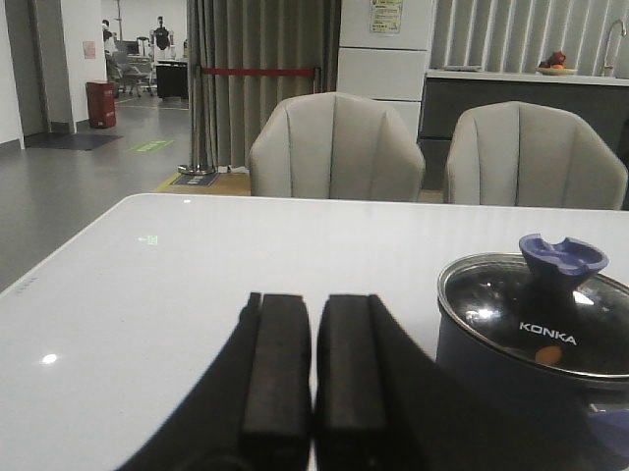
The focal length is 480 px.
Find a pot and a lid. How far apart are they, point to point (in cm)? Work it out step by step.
Pot: pixel (534, 331), depth ≈ 33.0 cm
Lid: pixel (551, 318), depth ≈ 34.1 cm
Offset in the image plane ≈ 1.8 cm
Depth offset = 34.1 − 33.0 = 1.1 cm
Total distance = √(offset in the image plane² + depth offset²) = √(1.8² + 1.1²) = 2.1 cm
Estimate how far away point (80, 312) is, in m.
0.503
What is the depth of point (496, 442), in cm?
6.5
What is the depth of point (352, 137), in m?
1.413
